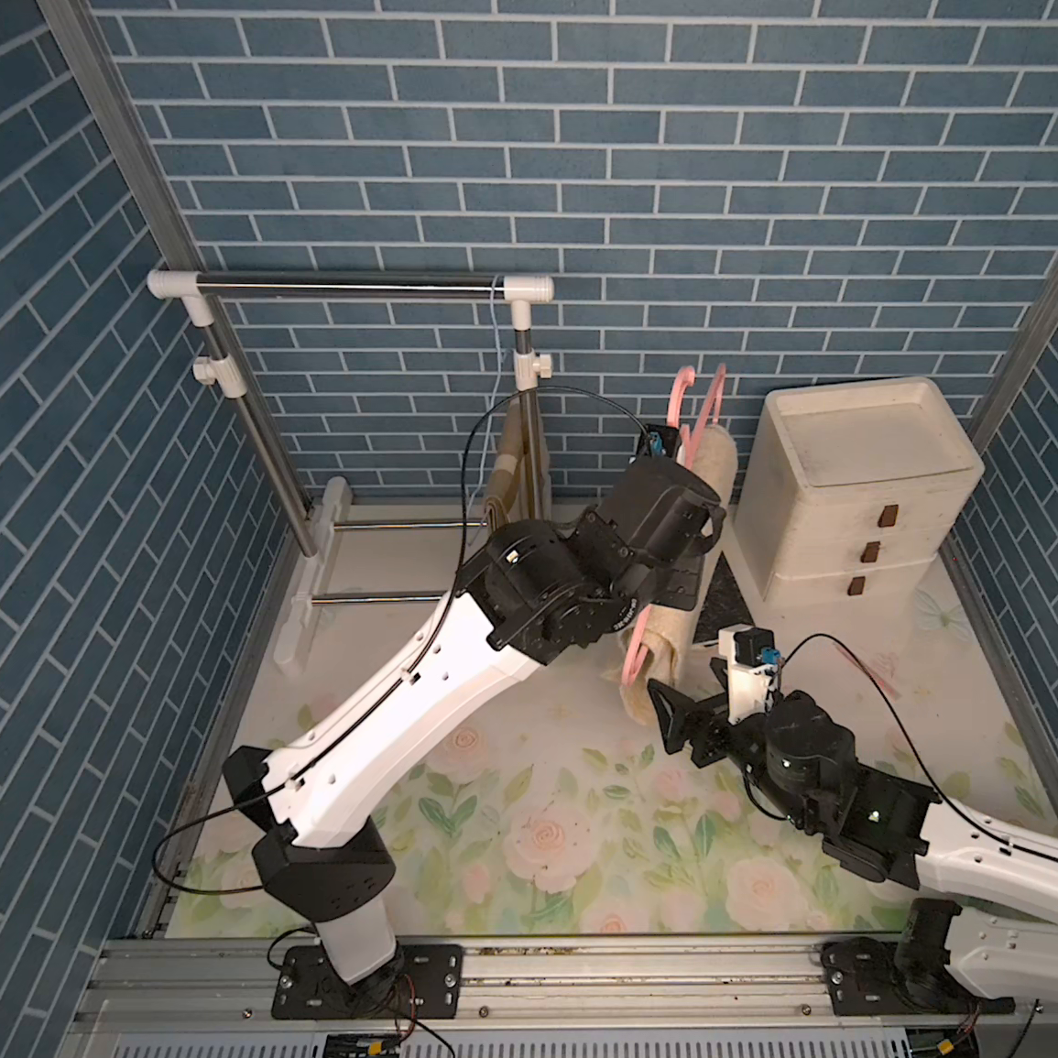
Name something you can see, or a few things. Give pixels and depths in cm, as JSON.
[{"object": "brown plaid scarf", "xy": [524, 463], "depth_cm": 93.9}, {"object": "metal clothes rack white joints", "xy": [318, 536], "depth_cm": 112.9}, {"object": "white three-drawer cabinet", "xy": [850, 492], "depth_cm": 90.9}]
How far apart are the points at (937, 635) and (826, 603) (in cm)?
17.6
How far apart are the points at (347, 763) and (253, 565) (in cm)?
83.6
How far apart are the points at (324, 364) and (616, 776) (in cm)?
76.0
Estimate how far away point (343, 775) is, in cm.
40.8
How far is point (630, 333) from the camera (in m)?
1.015
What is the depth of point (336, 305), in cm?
97.5
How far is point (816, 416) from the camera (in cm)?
102.3
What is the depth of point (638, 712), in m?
0.789
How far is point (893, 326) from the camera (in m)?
1.006
